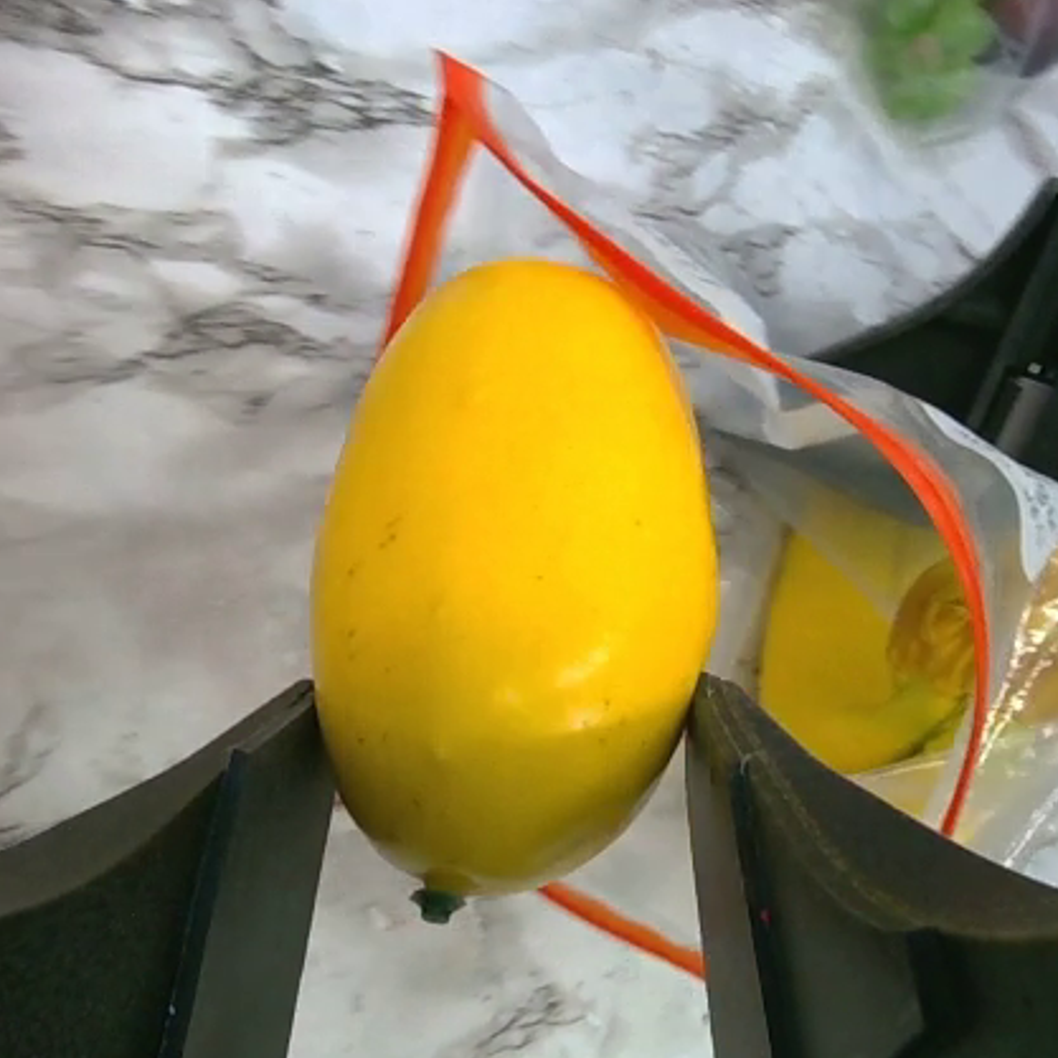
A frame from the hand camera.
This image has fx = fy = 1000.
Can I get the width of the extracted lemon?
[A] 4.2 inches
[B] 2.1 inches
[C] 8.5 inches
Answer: B
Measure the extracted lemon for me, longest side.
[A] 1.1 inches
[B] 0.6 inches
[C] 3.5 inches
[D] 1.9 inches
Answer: C
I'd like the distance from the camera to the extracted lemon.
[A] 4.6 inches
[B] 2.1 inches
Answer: A
